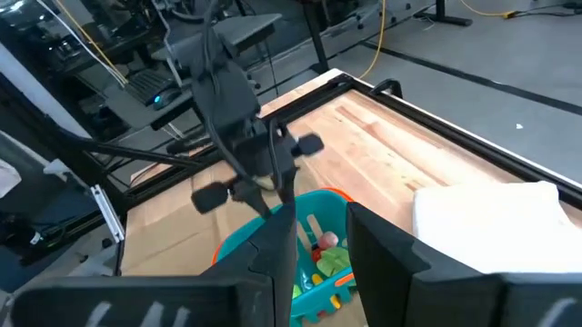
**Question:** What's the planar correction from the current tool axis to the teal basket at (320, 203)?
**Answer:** right 1.1 in / down 7.1 in

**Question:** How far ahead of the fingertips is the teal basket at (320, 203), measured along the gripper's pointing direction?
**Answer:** 13.4 in

